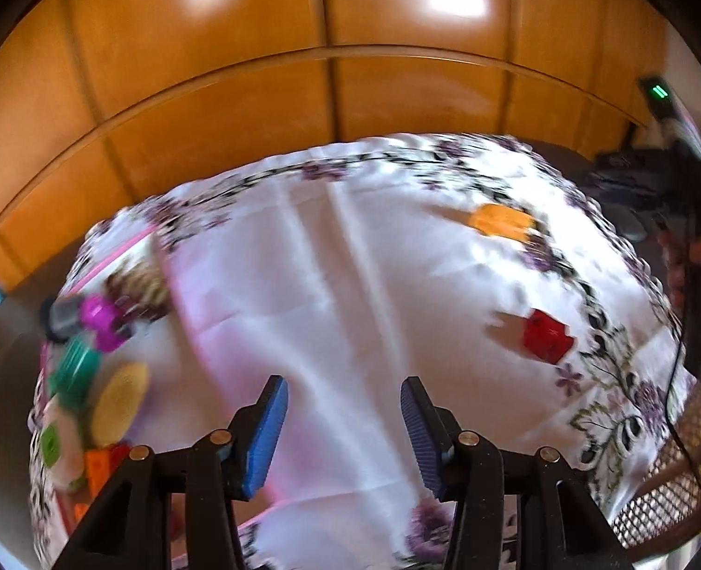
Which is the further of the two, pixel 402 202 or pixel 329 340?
pixel 402 202

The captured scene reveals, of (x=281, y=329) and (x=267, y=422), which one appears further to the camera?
(x=281, y=329)

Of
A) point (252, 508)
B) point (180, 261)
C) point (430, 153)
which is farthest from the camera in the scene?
point (430, 153)

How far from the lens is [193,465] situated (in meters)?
0.06

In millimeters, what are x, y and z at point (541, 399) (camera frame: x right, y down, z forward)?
(139, 79, 160)

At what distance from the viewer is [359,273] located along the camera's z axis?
0.785 ft

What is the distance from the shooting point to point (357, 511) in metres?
0.12

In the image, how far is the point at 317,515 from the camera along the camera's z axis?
12.0cm

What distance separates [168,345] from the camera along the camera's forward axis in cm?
19.4

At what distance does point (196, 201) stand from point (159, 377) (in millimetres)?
251

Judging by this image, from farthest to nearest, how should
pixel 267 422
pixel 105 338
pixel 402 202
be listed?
pixel 402 202
pixel 105 338
pixel 267 422

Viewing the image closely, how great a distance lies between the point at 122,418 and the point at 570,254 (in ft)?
1.46

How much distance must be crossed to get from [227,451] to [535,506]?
86mm

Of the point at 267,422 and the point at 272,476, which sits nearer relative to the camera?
the point at 267,422

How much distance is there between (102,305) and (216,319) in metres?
0.12

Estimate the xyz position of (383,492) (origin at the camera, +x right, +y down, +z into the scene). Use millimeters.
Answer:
(20, 115, 129)

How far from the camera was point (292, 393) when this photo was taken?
0.17 metres

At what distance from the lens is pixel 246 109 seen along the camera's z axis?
1.218 feet

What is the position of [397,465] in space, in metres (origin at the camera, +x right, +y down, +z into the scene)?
(0.028, 0.103, 0.140)

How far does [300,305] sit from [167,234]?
216 millimetres

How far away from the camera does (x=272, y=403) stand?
0.09m

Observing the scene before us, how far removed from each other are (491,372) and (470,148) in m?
0.39

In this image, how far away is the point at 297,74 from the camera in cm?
35.5
